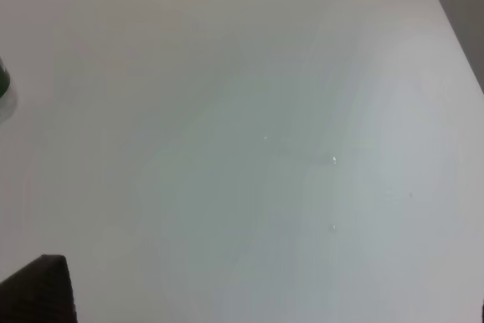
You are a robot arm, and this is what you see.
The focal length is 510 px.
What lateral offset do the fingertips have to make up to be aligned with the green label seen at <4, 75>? 0.218m left
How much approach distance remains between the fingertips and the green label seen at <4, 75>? 0.344m
